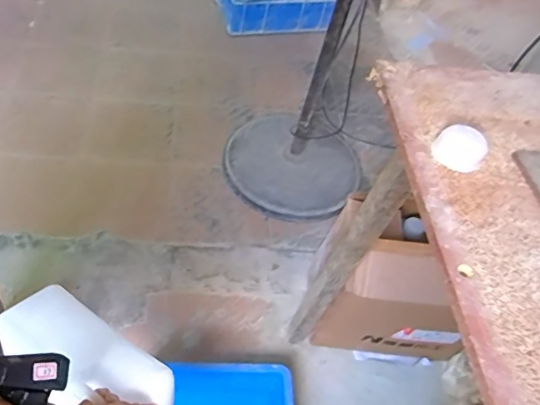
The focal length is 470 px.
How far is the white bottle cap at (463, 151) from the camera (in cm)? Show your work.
Endpoints: (430, 148), (488, 148)
Real size ≈ 5.6 cm
Size in pixels = 488 - 430 = 58 px
Distance = focal length × real size / size in pixels = 470 × 5.6 / 58 = 45.4 cm
